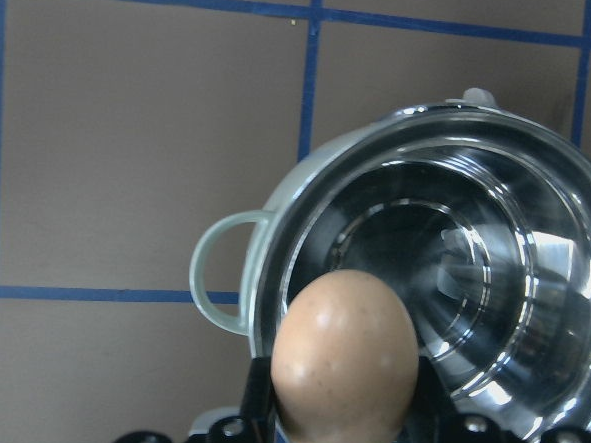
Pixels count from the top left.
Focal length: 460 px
Q: between the spot at 561,53 and the spot at 256,392 which is further from camera
Use a full sentence.
A: Comparing the spot at 561,53 with the spot at 256,392, the object at greater depth is the spot at 561,53.
Q: How far away from the viewer does the spot at 54,354 sit? Use a full sentence.
A: The spot at 54,354 has a depth from the camera of 15.4 inches.
Q: Does the spot at 190,118 fall at a range of less than 30 inches from the camera?
A: Yes.
Q: Could you estimate how far the spot at 39,434 is from the camera? Use a full sentence.
A: In camera coordinates, the spot at 39,434 has a depth of 15.5 inches.
Q: What is the direct line distance between the spot at 295,119 and the spot at 190,118? Use a full sentence.
A: Measured point to point, the spot at 295,119 and the spot at 190,118 are 3.4 inches apart.
Q: Estimate how far from the lens the spot at 187,315 is. Use a full sentence.
A: The distance between the lens and the spot at 187,315 is 15.6 inches.
Q: Distance of the spot at 295,119 from the lens? Use a full sentence.
A: The camera sees the spot at 295,119 at a depth of 15.3 inches.
